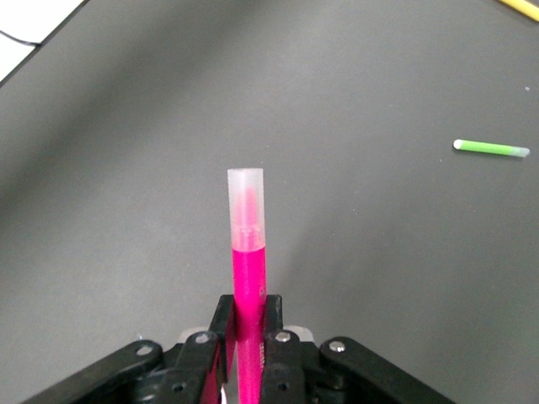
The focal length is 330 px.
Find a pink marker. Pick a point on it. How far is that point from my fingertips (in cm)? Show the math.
Where the fingertips would meet: pixel (251, 328), depth ~ 16.4 cm
Pink marker: pixel (248, 279), depth ~ 14.6 cm
Forward = object depth - fingertip depth = 14.6 - 16.4 = -1.8 cm
Right of the fingertips ~ 0.0 cm
Down from the fingertips ~ -2.9 cm
Distance = sqrt(forward**2 + right**2 + down**2) = sqrt((-1.8)**2 + 0.0**2 + (-2.9)**2) = 3.4 cm
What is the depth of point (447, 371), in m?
0.475
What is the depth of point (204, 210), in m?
0.468
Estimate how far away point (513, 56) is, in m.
0.587
